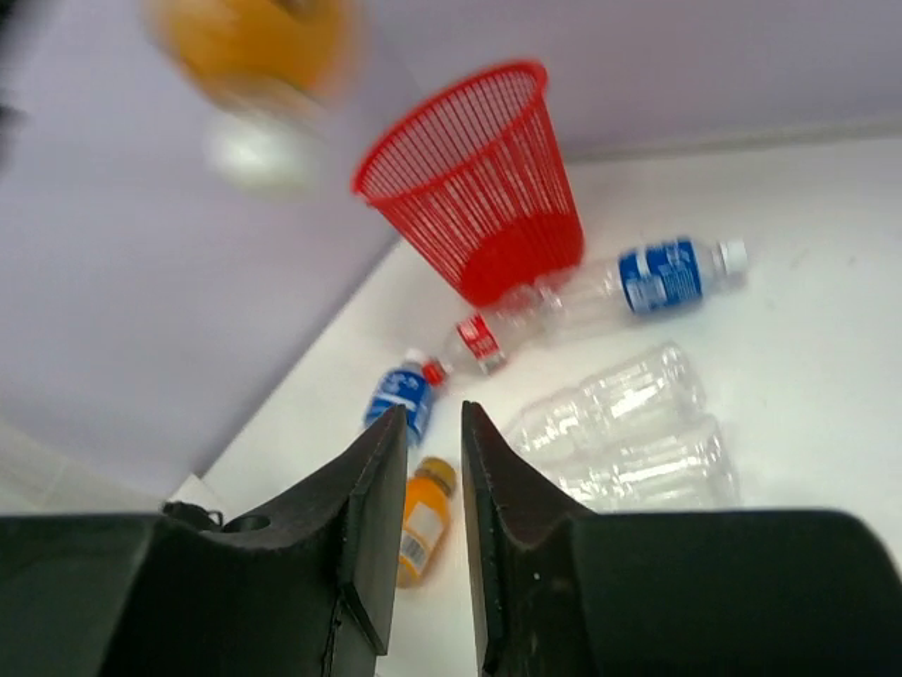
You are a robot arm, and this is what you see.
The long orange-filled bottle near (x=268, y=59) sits 13.5 cm from the gripper's fingertips.
